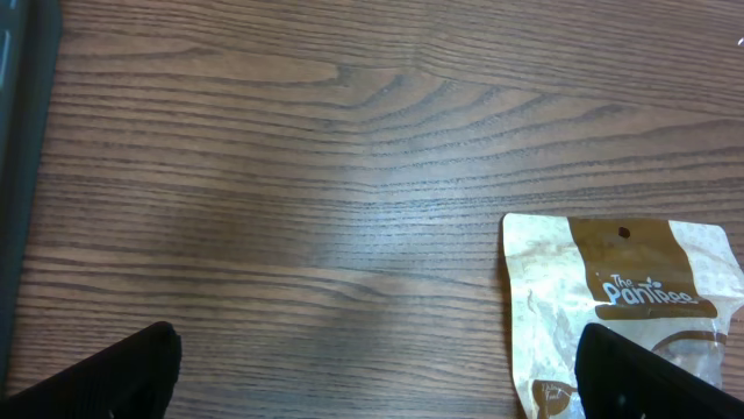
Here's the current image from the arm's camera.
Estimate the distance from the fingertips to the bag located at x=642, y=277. Around 8.2 inches
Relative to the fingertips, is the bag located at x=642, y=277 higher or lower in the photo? Higher
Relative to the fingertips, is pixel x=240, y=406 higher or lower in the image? Lower
